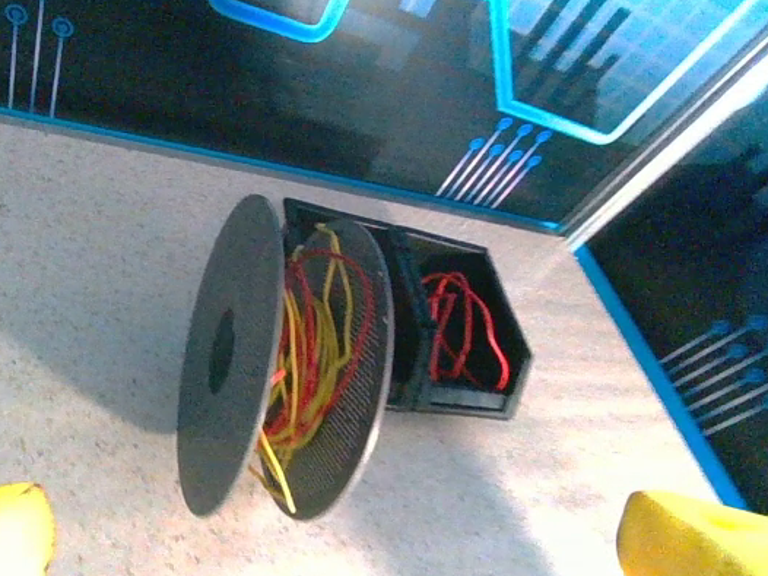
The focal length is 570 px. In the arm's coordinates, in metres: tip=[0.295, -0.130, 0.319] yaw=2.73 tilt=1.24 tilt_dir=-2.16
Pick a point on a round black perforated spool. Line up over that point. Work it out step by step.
Round black perforated spool: pixel (235, 322)
Where the gripper would land: below the picture
Gap right in the picture ≈ 0.023 m
Gap up in the picture ≈ 0.186 m
Picture right, in the arm's axes = (cos(yaw), sin(yaw)) = (cos(2.73), sin(2.73)) = (-0.916, 0.400)
Picture up, in the arm's axes = (-sin(yaw), cos(yaw)) = (-0.400, -0.916)
Move = gap right × picture right + gap up × picture up = 0.023 × (-0.916, 0.400) + 0.186 × (-0.400, -0.916) = (-0.095, -0.161) m
Goal = tip + move = (0.295, -0.130) + (-0.095, -0.161) = (0.200, -0.291) m
Distance to move = √((-0.095)² + (-0.161)²) = 0.187 m
Already lined up (within 0.02 m)? 0.187 ≥ 0.02, so no
